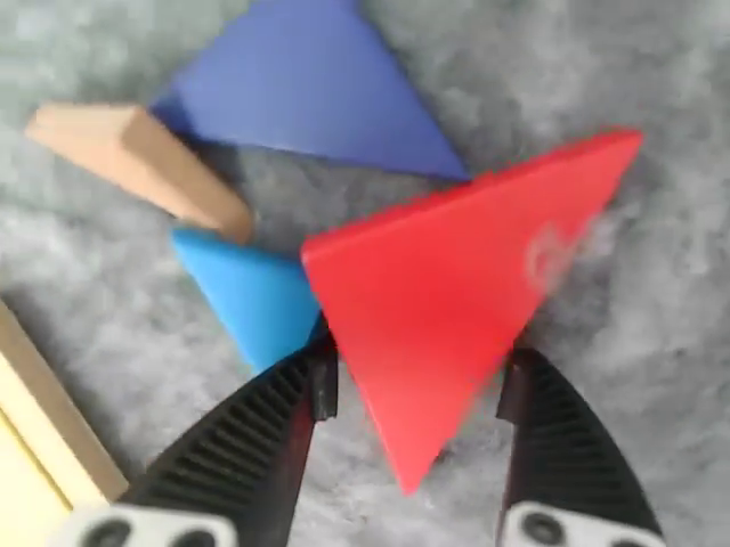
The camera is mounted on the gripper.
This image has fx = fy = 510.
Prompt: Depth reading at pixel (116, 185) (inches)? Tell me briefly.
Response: About 4.4 inches.

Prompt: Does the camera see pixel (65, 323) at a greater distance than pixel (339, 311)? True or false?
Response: True.

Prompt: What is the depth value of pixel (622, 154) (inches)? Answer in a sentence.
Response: It's 3.8 inches away.

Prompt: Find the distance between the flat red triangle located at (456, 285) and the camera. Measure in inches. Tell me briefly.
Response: Roughly 4.0 inches.

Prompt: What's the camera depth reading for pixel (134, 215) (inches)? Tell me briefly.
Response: Around 4.5 inches.

